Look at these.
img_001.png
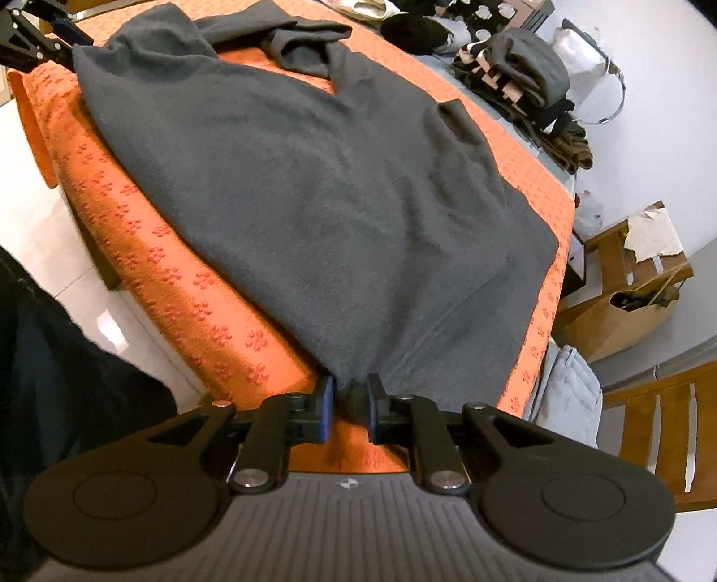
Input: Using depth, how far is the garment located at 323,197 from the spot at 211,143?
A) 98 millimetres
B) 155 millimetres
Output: A
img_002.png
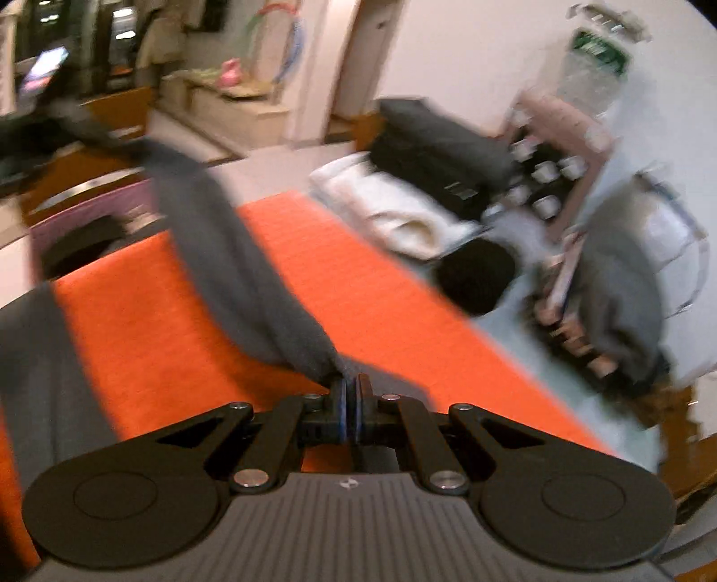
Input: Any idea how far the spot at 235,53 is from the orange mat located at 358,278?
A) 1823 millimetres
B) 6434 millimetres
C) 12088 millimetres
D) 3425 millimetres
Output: D
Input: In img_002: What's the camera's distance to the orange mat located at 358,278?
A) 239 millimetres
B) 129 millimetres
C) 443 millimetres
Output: C
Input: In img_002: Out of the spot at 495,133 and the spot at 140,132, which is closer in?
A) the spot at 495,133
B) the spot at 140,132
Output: B
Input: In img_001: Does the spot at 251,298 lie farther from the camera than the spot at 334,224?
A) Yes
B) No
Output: B
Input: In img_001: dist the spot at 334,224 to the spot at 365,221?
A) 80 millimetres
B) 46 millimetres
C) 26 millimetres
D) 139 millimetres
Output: C
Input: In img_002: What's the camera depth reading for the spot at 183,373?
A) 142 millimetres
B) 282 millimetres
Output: B
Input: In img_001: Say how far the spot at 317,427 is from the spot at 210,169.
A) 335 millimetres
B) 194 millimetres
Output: B
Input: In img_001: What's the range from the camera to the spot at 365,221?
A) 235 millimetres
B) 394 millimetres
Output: A
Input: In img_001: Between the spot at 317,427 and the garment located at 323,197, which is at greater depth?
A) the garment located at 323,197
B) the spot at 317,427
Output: A
